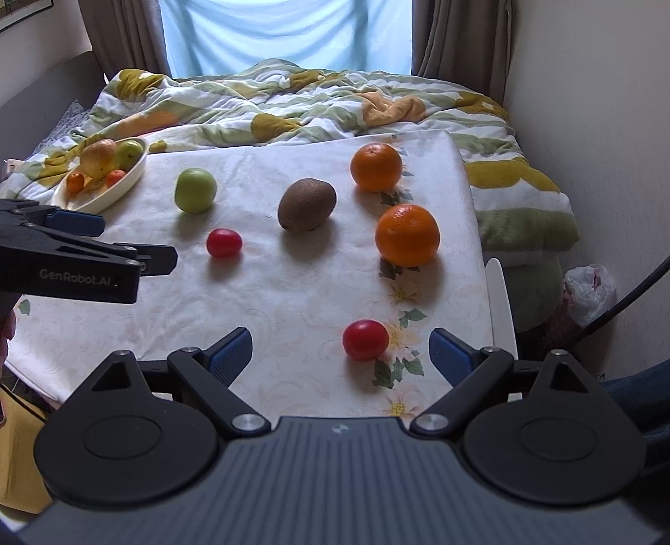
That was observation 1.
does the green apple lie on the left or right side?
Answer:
Left.
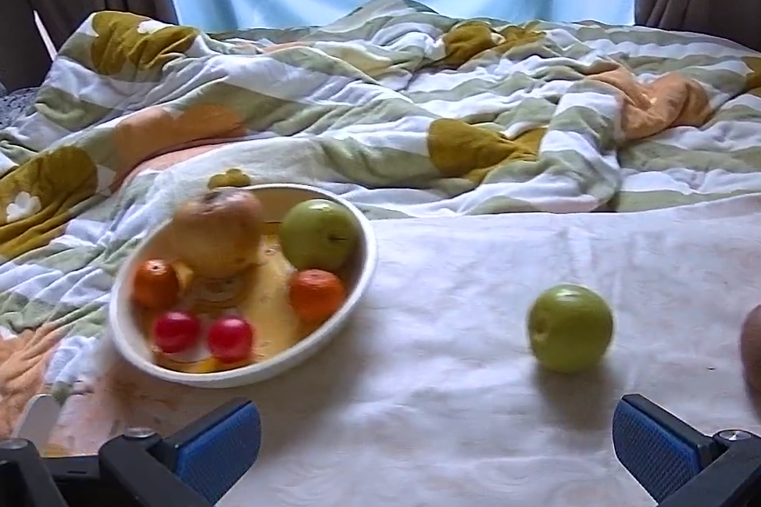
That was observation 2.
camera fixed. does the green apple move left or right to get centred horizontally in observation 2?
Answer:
Left.
